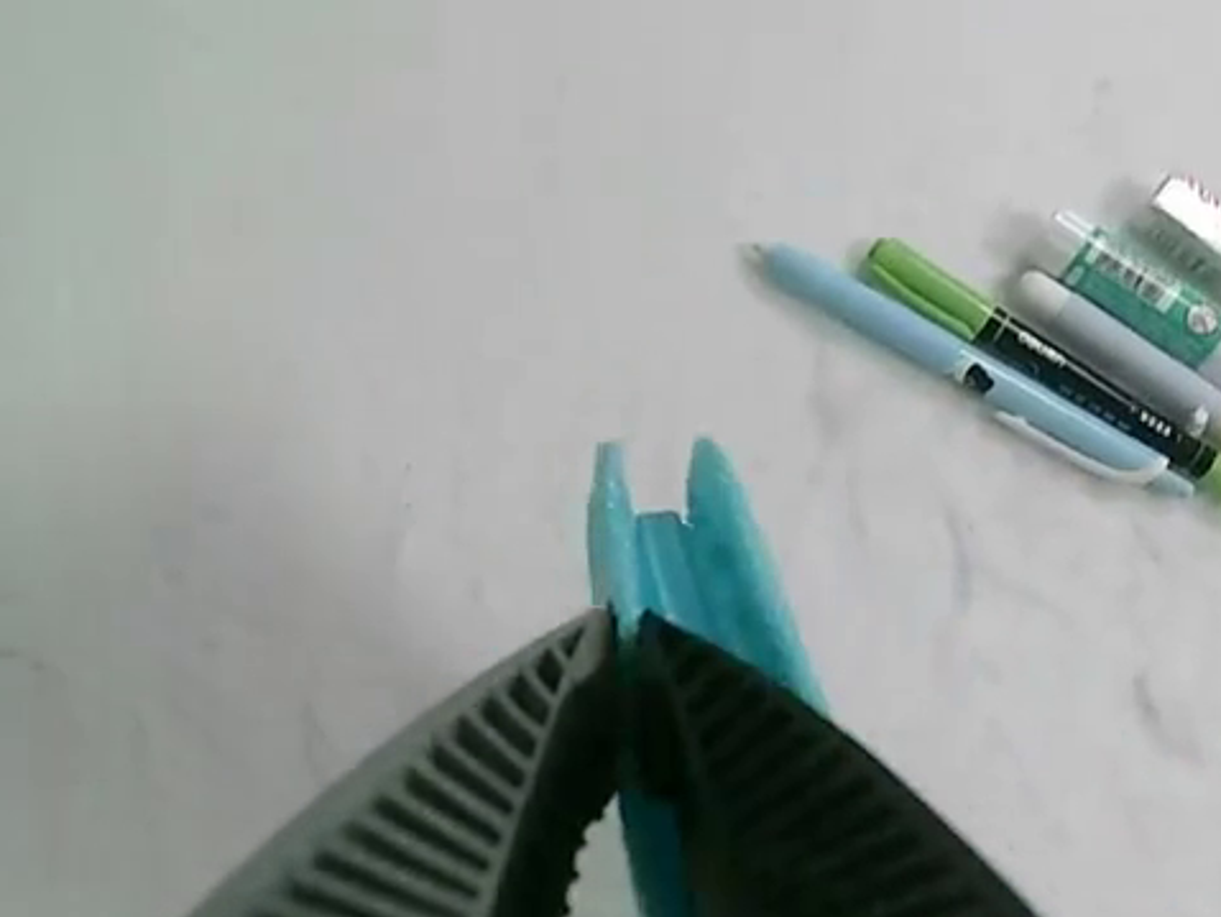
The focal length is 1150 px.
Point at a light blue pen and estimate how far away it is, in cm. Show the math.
Position in the image: (1020, 402)
Edges: (752, 248), (1179, 495)
Size in the image = √((1179 - 752)² + (495 - 248)²) = 493 px
Physical size ≈ 14.7 cm
Depth = focal length × physical size / size in the image = 1150 × 14.7 / 493 = 34.3 cm
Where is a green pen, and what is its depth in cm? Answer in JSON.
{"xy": [895, 266], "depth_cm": 35.0}
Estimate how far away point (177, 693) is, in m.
0.306
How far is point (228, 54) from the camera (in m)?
0.359
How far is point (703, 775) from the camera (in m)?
0.108
